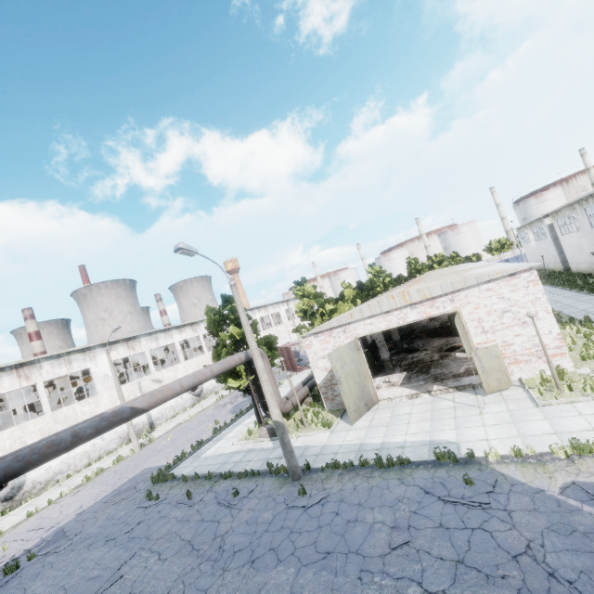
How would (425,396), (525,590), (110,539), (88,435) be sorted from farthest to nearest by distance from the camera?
1. (425,396)
2. (110,539)
3. (88,435)
4. (525,590)

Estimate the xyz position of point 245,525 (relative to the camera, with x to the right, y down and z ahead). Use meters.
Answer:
(-1.82, 8.09, 10.50)

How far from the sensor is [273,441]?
17047 millimetres

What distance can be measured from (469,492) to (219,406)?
87.3ft

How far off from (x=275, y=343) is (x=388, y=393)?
26.7ft

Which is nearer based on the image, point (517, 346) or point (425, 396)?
point (517, 346)

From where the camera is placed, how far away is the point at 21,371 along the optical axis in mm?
23312

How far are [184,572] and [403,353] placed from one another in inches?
851

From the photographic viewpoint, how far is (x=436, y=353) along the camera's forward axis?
22812mm

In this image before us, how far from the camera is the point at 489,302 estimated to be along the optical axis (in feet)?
47.4

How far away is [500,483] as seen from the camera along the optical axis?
8.50 metres

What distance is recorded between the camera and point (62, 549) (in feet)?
42.7

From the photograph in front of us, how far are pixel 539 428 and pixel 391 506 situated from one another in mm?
5941

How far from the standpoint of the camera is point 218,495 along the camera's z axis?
1312 cm

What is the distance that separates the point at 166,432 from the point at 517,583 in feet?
91.7

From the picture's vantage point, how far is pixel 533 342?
13.8 m

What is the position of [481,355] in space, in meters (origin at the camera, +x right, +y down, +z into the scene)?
(8.49, 2.71, 13.68)

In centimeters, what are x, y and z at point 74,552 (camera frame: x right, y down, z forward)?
(-942, 1084, 1259)

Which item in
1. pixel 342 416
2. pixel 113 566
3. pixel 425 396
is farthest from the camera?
pixel 342 416

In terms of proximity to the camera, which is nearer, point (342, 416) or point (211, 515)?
point (211, 515)

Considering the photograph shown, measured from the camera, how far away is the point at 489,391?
44.7ft

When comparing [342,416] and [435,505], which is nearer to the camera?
[435,505]

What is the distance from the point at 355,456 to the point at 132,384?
26.3m
